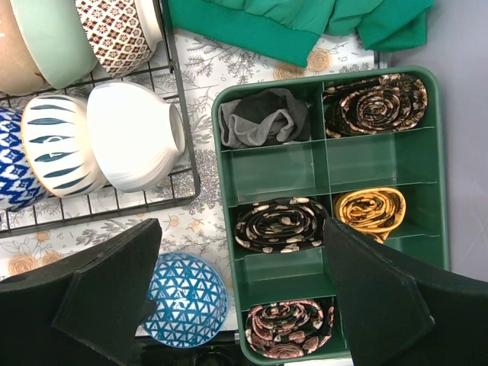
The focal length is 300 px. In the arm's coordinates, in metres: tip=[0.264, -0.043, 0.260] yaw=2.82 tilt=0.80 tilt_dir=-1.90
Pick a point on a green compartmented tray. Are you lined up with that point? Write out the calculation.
Green compartmented tray: pixel (319, 168)
Spot straight below the gripper: (241, 188)
Error right in the image ≈ 0.096 m
Error up in the image ≈ 0.027 m
Image right, in the arm's axes = (cos(yaw), sin(yaw)) = (cos(2.82), sin(2.82)) = (-0.949, 0.316)
Image up, in the arm's axes = (-sin(yaw), cos(yaw)) = (-0.316, -0.949)
Move = error right × image right + error up × image up = 0.096 × (-0.949, 0.316) + 0.027 × (-0.316, -0.949) = (-0.100, 0.005) m
Target = tip + move = (0.264, -0.043) + (-0.100, 0.005) = (0.164, -0.038) m
Length of the move = √((-0.100)² + 0.005²) = 0.100 m
Lined up (within 0.02 m)? 0.100 ≥ 0.02, so no
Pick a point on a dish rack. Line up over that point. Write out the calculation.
Dish rack: pixel (171, 194)
Spot straight below the gripper: (241, 188)
Error right in the image ≈ -0.092 m
Error up in the image ≈ -0.009 m
Image right, in the arm's axes = (cos(yaw), sin(yaw)) = (cos(2.82), sin(2.82)) = (-0.949, 0.316)
Image up, in the arm's axes = (-sin(yaw), cos(yaw)) = (-0.316, -0.949)
Move = error right × image right + error up × image up = -0.092 × (-0.949, 0.316) + (-0.009) × (-0.316, -0.949) = (0.090, -0.021) m
Target = tip + move = (0.264, -0.043) + (0.090, -0.021) = (0.354, -0.064) m
Length of the move = √(0.090² + (-0.021)²) = 0.092 m
Lined up to begin with (within 0.02 m)? 0.092 ≥ 0.02, so no
